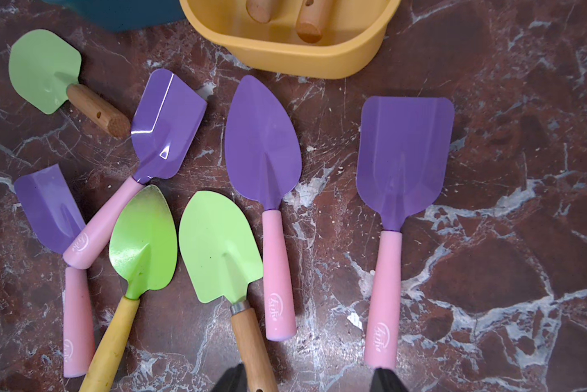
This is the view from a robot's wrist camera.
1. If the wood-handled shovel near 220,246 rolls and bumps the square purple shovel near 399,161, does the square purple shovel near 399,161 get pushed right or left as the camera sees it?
right
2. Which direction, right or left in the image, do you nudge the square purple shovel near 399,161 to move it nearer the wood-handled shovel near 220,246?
left
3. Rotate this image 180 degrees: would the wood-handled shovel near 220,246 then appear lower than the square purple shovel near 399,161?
no
